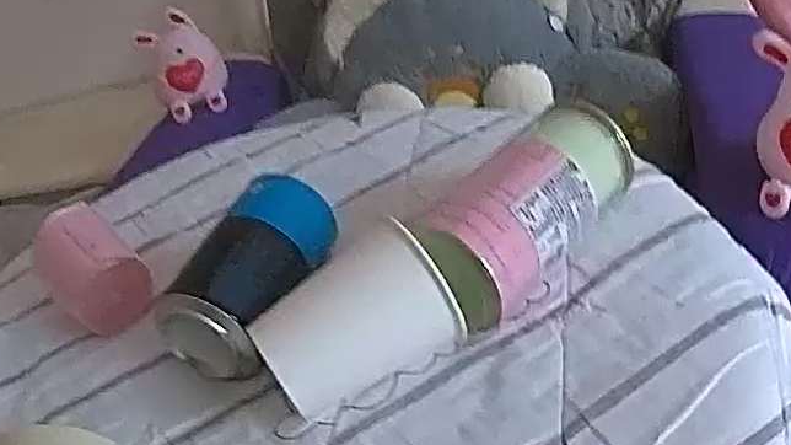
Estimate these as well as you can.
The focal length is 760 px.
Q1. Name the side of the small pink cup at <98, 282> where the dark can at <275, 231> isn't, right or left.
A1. left

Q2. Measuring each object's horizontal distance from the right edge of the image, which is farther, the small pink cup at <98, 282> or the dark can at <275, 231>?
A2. the small pink cup

